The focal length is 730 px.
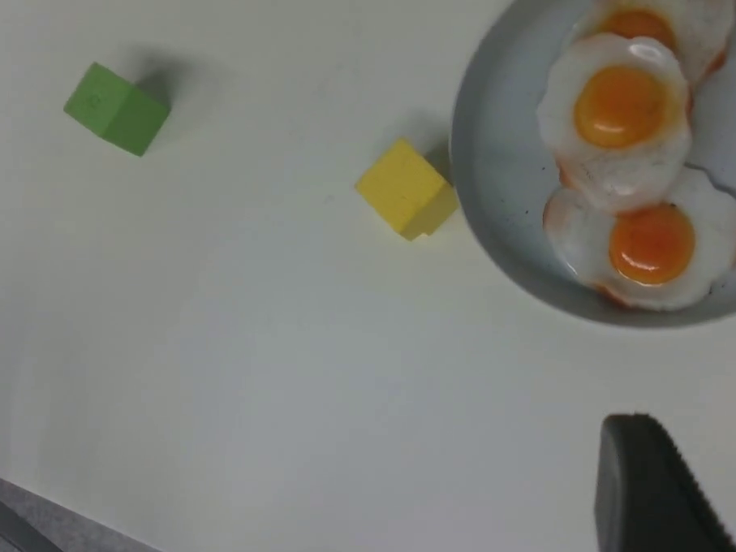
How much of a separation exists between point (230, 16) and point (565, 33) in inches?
8.18

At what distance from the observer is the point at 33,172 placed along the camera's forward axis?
501 millimetres

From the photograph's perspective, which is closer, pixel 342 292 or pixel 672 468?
pixel 672 468

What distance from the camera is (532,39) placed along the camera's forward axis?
38.1cm

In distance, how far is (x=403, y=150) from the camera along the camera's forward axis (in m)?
0.37

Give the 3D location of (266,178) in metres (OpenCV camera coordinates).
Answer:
(-0.059, -0.057, 0.434)

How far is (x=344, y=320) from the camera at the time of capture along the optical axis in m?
0.40

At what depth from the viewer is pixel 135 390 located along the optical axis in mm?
442

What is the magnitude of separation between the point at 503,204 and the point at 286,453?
0.576ft

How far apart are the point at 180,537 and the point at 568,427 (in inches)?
8.77

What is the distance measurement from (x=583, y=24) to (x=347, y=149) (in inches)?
5.53

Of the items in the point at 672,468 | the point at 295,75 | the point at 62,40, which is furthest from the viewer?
the point at 62,40

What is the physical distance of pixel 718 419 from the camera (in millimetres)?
322

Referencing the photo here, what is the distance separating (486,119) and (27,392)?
324 millimetres

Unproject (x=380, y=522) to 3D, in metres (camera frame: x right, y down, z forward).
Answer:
(0.006, 0.125, 0.373)

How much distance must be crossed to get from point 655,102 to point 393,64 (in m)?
0.15

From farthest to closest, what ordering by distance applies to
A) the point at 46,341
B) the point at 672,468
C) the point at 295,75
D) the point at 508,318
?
the point at 46,341, the point at 295,75, the point at 508,318, the point at 672,468

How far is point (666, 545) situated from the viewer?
8.1 centimetres

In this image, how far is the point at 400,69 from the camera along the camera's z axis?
41.3 centimetres

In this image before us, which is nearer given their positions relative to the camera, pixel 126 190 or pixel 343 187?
pixel 343 187

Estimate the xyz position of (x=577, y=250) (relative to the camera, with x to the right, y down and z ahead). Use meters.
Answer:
(0.102, -0.013, 0.354)

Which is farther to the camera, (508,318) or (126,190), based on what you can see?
(126,190)

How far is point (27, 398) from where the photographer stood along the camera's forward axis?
0.47 metres
